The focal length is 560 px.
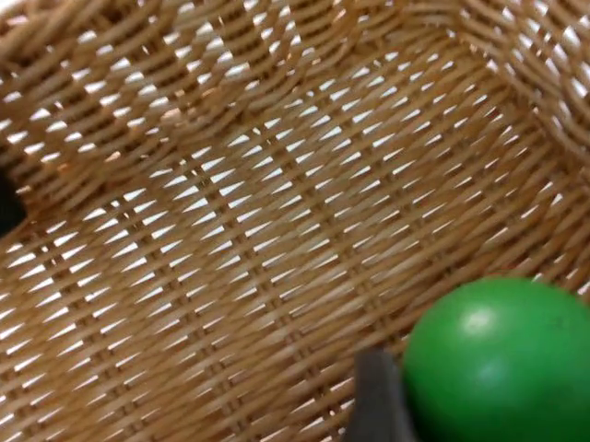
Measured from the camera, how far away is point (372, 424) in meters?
0.087
